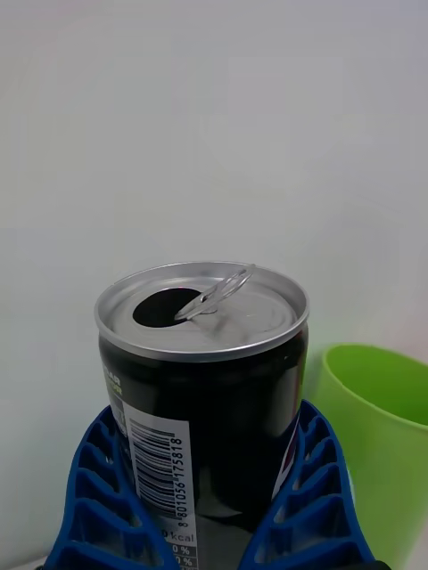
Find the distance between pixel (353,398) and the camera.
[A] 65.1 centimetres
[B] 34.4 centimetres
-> B
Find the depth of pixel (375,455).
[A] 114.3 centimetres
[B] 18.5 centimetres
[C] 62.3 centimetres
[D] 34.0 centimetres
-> D
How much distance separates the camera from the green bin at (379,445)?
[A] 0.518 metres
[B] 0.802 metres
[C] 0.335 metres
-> C
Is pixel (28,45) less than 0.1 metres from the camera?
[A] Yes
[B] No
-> B
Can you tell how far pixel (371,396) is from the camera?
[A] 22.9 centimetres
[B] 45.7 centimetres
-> B
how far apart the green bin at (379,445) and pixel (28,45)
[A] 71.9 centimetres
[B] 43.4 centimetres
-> B
